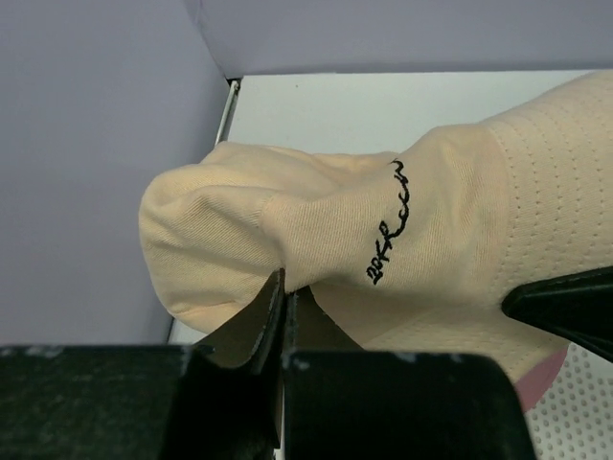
- As seen in the photo, which lies farther from the camera: the spot at <39, 208> or the spot at <403, 106>?
- the spot at <403, 106>
- Could you estimate how far the spot at <87, 334> is from the camera?
- 45.7 cm
- Next, the distance between the spot at <567, 404> and the spot at <87, 334>.
- 57.3 cm
- which one closer to camera, the spot at <147, 301> or the spot at <567, 404>?
- the spot at <567, 404>
- Okay, the spot at <428, 51> versus the spot at <107, 317>: which one's closer to the camera?
- the spot at <107, 317>
- dist the spot at <39, 208> to the spot at <403, 106>?
- 52.5 cm
